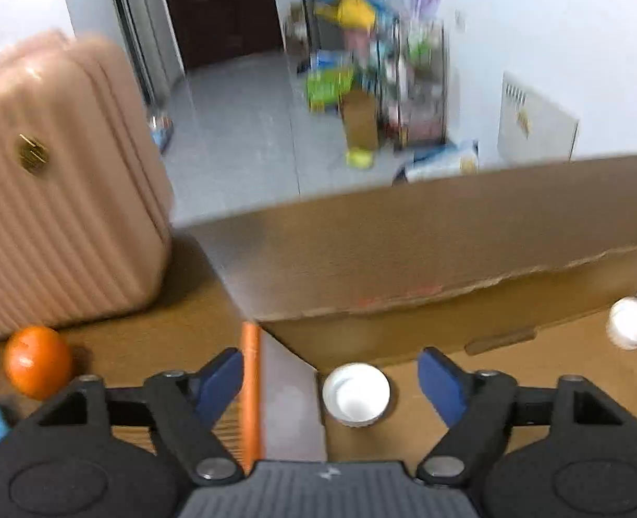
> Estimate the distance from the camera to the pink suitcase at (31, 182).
8.6in.
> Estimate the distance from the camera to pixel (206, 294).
13.3in.
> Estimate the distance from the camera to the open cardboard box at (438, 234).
13.8in.
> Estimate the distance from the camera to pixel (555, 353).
9.3in.
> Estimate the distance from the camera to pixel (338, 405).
8.9in.
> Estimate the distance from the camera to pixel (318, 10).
85.0in.
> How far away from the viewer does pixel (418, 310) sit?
8.9in.
